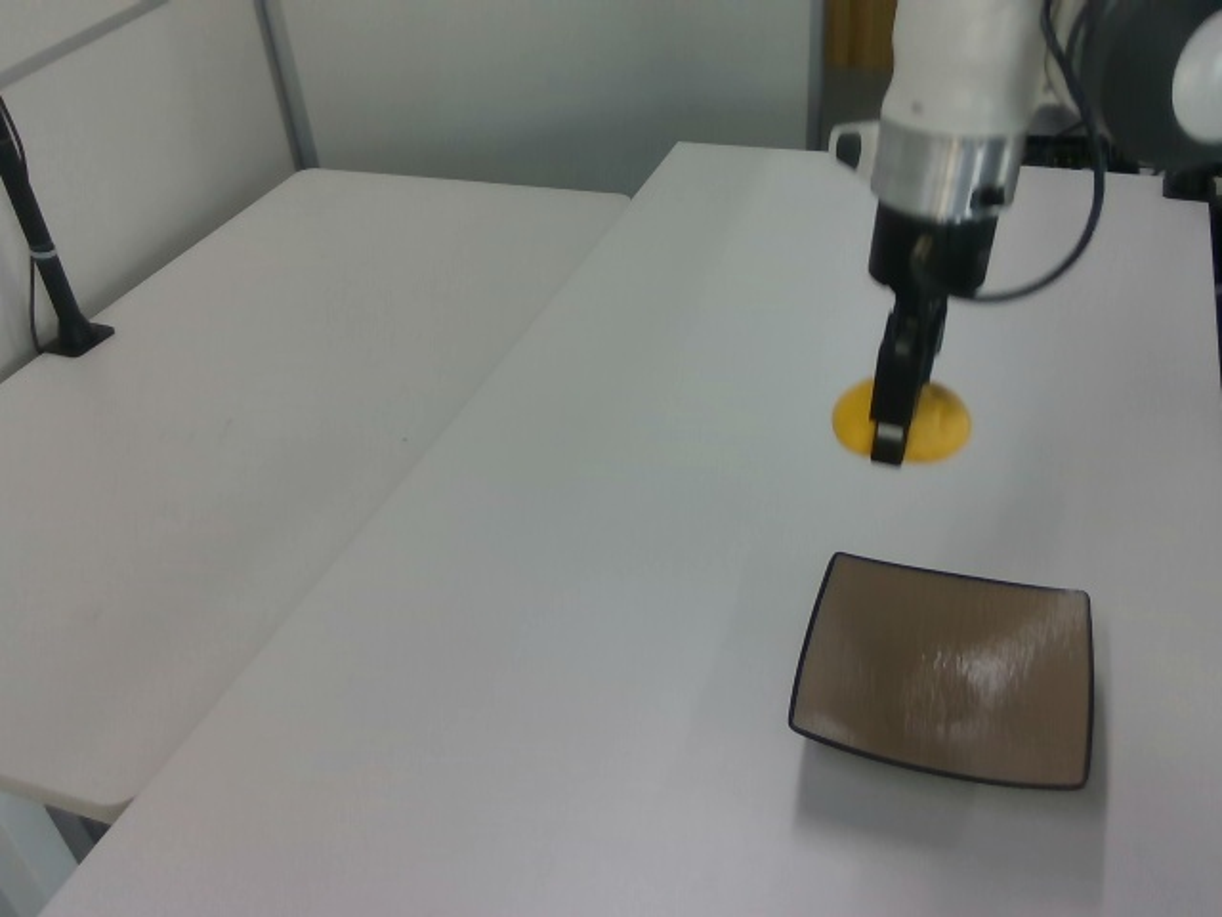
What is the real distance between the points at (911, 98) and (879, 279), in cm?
11.7
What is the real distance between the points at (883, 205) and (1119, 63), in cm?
18.0
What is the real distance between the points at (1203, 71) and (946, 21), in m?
0.137
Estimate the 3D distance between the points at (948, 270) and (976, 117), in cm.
9.6
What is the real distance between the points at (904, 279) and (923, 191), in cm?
6.1
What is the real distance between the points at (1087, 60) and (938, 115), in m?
0.083
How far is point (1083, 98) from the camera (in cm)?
64.1
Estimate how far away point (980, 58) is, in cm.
64.7
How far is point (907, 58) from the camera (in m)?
0.671
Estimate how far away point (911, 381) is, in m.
0.733
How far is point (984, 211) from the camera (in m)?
0.698
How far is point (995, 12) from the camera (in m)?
0.634
